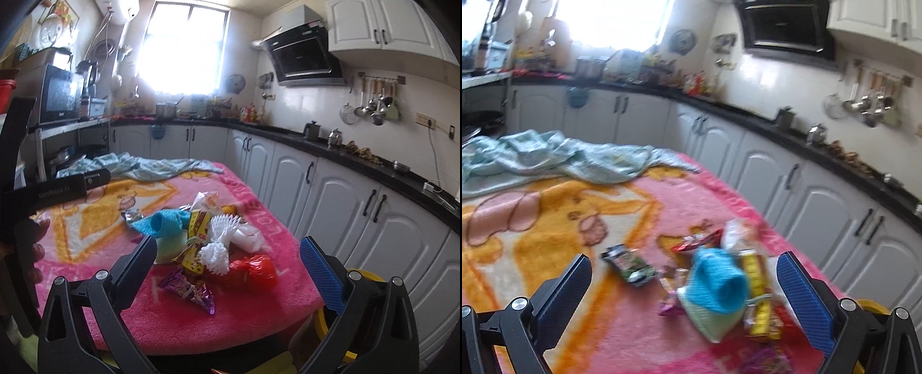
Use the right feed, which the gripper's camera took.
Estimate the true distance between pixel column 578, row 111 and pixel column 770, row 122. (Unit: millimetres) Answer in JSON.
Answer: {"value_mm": 1390}
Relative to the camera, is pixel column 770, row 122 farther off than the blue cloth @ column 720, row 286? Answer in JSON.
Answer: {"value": true}
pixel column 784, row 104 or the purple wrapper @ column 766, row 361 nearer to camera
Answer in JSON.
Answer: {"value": "purple wrapper @ column 766, row 361"}
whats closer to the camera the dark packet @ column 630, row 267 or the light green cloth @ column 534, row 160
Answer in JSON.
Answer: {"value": "dark packet"}
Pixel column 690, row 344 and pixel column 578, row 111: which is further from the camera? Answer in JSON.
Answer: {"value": "pixel column 578, row 111"}
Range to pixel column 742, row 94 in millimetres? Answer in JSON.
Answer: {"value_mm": 1897}
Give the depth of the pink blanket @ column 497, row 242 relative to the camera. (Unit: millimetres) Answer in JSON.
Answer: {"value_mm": 240}
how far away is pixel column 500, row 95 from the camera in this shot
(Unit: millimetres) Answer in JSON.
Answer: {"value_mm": 987}
